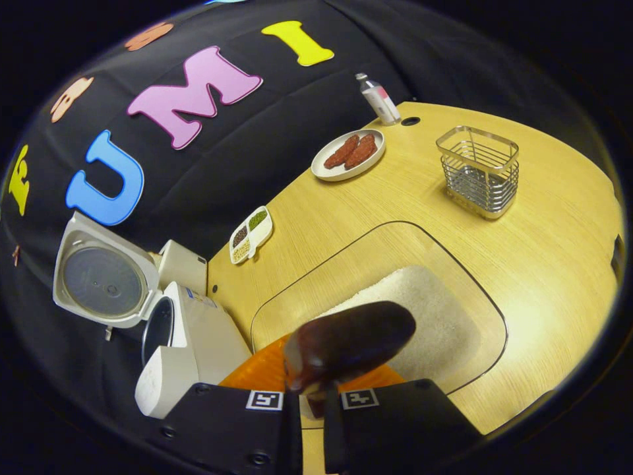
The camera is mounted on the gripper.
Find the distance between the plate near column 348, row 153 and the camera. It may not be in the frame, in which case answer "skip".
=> 47.7 centimetres
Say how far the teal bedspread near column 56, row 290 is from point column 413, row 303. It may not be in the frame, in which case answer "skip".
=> skip
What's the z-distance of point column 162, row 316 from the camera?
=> 30.2 centimetres
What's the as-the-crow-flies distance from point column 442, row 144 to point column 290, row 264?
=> 34.2 centimetres
